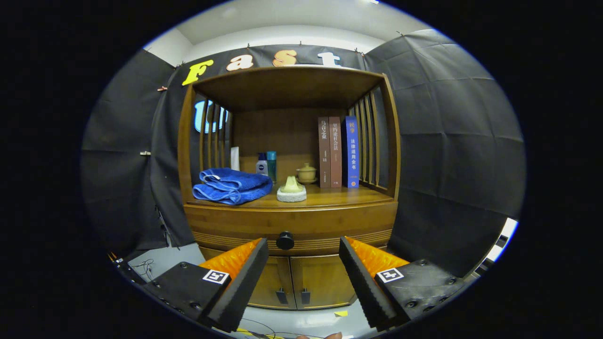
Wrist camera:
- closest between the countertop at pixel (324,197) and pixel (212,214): pixel (212,214)
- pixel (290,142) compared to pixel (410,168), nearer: pixel (290,142)
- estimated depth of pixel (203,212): 300mm
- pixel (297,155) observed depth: 651mm
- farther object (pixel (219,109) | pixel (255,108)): pixel (255,108)
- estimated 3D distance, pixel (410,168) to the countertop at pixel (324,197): 719mm
